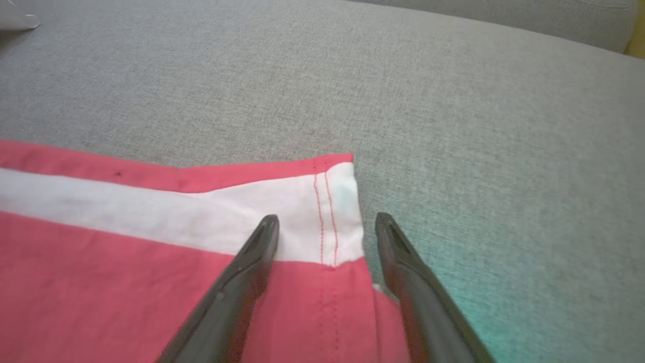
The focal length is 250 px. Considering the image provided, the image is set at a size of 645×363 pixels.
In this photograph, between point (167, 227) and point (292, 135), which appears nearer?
point (167, 227)

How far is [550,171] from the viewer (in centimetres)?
12.3

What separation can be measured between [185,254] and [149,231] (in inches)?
0.84

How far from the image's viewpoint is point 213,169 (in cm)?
12.7

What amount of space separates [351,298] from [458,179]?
78 millimetres

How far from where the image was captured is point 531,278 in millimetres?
101

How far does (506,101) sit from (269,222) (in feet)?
0.512

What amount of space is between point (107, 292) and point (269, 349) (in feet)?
0.236

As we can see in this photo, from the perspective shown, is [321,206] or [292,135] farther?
[292,135]

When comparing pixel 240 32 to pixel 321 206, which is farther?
pixel 240 32

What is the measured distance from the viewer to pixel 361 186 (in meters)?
0.120

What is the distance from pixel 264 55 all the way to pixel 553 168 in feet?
0.612

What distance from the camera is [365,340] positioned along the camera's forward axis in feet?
0.278

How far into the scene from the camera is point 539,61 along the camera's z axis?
0.169 m

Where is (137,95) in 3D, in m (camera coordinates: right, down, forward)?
(-0.120, -0.069, 0.158)

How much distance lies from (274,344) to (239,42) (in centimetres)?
19.9

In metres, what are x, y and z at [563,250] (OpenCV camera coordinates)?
(0.106, 0.022, 0.105)

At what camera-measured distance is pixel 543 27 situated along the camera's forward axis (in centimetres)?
32.8

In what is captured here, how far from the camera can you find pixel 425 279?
73mm

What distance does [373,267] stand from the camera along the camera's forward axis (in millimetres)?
101

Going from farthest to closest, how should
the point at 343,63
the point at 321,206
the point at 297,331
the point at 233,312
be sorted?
the point at 343,63 > the point at 321,206 > the point at 297,331 > the point at 233,312

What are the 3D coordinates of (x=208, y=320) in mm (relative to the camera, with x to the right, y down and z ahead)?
(-29, 30, 62)

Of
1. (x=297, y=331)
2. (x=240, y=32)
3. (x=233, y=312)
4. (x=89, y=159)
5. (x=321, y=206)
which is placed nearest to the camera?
(x=233, y=312)
